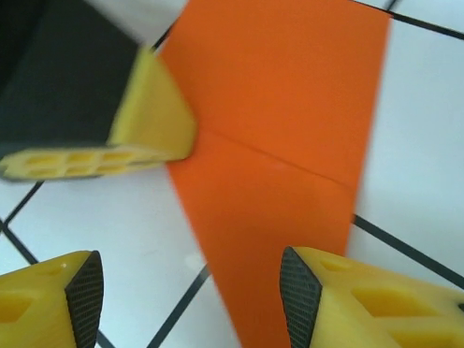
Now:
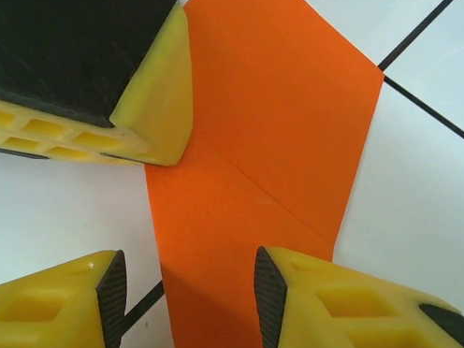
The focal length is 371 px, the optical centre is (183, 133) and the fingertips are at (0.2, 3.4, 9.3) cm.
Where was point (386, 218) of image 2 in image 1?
[412, 149]
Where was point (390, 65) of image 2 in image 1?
[396, 2]
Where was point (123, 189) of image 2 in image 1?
[159, 184]
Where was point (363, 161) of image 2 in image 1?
[381, 101]
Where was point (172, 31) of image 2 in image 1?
[140, 69]
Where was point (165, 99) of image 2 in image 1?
[153, 116]
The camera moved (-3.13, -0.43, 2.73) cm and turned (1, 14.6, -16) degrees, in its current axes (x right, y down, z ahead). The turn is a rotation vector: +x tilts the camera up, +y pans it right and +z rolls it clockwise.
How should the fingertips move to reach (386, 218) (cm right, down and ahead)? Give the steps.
Match in image 1: (412, 149)
Lens distortion: small
Corrected for the turn = (412, 149) rotated by (-1, -14.6, 16) degrees = (286, 197)
Parallax in x = 286 - 386 = -100 px
Pixels from centre = 286 - 183 = 103 px
Depth = (focal length · move right - pixels from centre · move ahead) / parallax = (371 · (-3.13) - 103 · 2.73) / (-100) = (-1161.23 - 281.19) / (-100) = -1442.42 / (-100) = 14.4 cm
Right of the camera = (x - centre x) · depth / focal length = (386 - 183) · 14.4 / 371 = 7.9 cm
Down from the camera = (y - centre y) · depth / focal length = (218 - 133) · 14.4 / 371 = 3.3 cm
Offset = (right, down, depth) - fingertips = (7.9, 3.3, 14.4) - (0.2, 3.4, 9.3) = (7.7, -0.1, 5.1) cm
Between the fingers? no
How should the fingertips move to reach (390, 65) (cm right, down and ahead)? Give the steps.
Match in image 1: (396, 2)
Lens distortion: small
Corrected for the turn = (396, 2) rotated by (-1, -14.6, 16) degrees = (307, 67)
Parallax in x = 307 - 390 = -83 px
Pixels from centre = 307 - 183 = 124 px
Depth = (focal length · move right - pixels from centre · move ahead) / parallax = (371 · (-3.13) - 124 · 2.73) / (-83) = (-1161.23 - 338.52) / (-83) = -1499.75 / (-83) = 18.1 cm
Right of the camera = (x - centre x) · depth / focal length = (390 - 183) · 18.1 / 371 = 10.1 cm
Down from the camera = (y - centre y) · depth / focal length = (65 - 133) · 18.1 / 371 = -3.3 cm
Offset = (right, down, depth) - fingertips = (10.1, -3.3, 18.1) - (0.2, 3.4, 9.3) = (9.9, -6.7, 8.8) cm
Between the fingers? no
